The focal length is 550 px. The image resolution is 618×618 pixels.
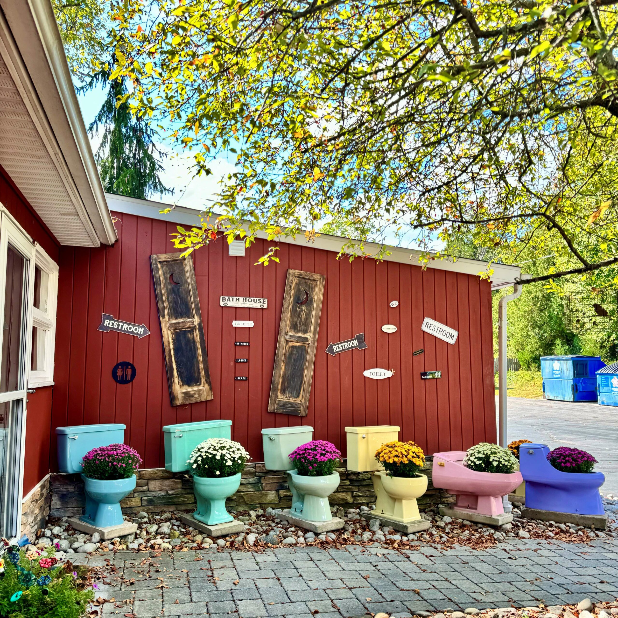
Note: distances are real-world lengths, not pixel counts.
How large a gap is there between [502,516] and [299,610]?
9.15 feet

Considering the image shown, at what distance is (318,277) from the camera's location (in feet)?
20.0

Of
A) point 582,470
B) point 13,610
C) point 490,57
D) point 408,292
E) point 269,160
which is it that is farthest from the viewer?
point 408,292

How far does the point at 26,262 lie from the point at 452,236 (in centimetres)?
440

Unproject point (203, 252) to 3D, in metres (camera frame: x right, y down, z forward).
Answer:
(-1.09, -0.58, 5.69)

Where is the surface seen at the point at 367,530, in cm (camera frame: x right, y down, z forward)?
(53, 200, 500)

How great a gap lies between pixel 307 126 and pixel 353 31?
772 mm

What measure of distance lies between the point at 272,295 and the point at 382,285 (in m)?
1.33

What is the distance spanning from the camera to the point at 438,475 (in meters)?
5.60

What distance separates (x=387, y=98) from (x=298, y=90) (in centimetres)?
150

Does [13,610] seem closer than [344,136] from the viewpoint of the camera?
Yes

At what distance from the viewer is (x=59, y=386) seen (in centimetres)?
508

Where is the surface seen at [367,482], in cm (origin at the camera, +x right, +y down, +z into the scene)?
(62, 186, 593)

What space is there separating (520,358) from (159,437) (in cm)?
2329

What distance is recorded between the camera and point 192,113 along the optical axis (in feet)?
12.2

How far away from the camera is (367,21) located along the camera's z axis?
394 cm

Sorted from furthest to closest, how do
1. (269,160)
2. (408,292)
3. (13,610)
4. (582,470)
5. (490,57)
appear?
(408,292)
(582,470)
(269,160)
(490,57)
(13,610)

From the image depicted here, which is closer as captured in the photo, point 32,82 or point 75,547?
point 32,82

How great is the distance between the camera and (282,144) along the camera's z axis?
13.9 ft

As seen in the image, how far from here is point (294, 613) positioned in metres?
3.18

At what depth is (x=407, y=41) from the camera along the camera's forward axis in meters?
4.62

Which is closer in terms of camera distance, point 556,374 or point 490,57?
point 490,57

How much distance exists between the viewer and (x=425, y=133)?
14.9 ft
